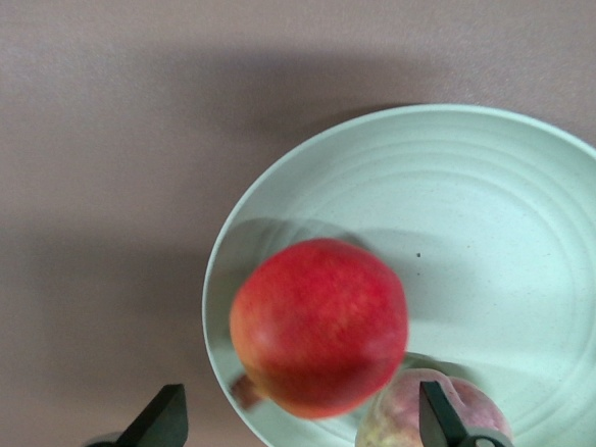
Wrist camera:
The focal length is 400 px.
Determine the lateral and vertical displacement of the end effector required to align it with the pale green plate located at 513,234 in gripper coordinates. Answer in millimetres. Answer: Right: 100 mm, up: 62 mm
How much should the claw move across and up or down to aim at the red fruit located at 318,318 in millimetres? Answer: Right: 7 mm, up: 31 mm
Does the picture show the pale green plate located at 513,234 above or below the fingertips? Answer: Above
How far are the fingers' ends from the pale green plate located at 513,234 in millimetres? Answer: ~122 mm
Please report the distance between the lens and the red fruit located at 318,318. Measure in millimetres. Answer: ~158 mm
